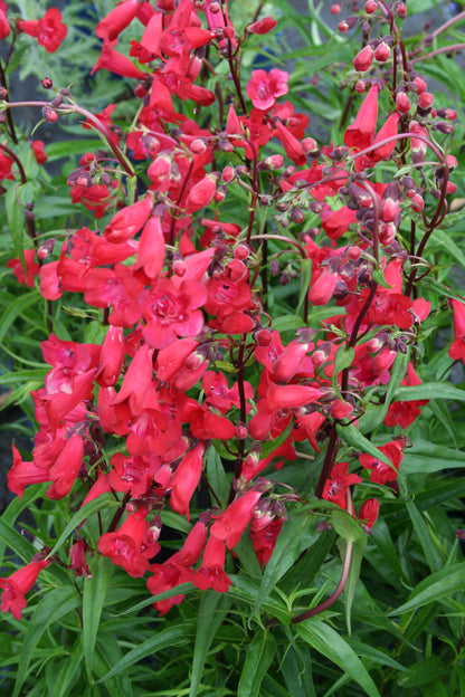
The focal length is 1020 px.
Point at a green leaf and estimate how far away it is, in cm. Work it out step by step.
Pixel: (94, 607)
Opposite edges: (89, 680), (102, 556)
Apparent span = √((102 - 89)² + (680 - 556)²) = 125 px
Physical span ≈ 7.3 cm
Distance from the camera = focal length · physical span / apparent span = 1020 · 7.3 / 125 = 59.6 cm
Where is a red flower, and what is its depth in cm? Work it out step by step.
Pixel: (131, 544)
Opposite edges: (120, 565), (145, 511)
Apparent span = √((145 - 120)² + (565 - 511)²) = 60 px
Physical span ≈ 3.4 cm
Distance from the camera = focal length · physical span / apparent span = 1020 · 3.4 / 60 = 57.8 cm
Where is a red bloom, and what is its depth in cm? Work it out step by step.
Pixel: (186, 479)
Opposite edges: (177, 512), (198, 444)
Apparent span = √((198 - 177)² + (512 - 444)²) = 71 px
Physical span ≈ 3.9 cm
Distance from the camera = focal length · physical span / apparent span = 1020 · 3.9 / 71 = 56.0 cm
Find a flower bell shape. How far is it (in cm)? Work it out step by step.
Pixel: (363, 122)
Opposite edges: (356, 148), (378, 85)
Apparent span = √((378 - 356)² + (148 - 85)²) = 67 px
Physical span ≈ 4.0 cm
Distance from the camera = focal length · physical span / apparent span = 1020 · 4.0 / 67 = 60.9 cm
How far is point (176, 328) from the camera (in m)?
0.52
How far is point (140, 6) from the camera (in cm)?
66.3
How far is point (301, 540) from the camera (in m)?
0.59
